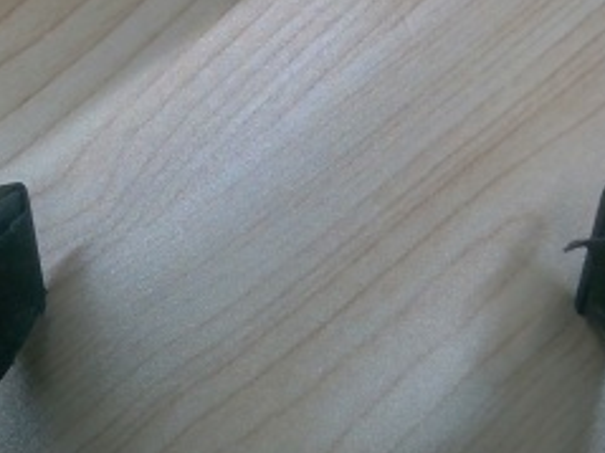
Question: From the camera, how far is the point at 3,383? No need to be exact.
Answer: around 9 cm

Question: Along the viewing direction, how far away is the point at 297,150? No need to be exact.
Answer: around 11 cm

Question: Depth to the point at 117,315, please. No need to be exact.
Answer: around 9 cm

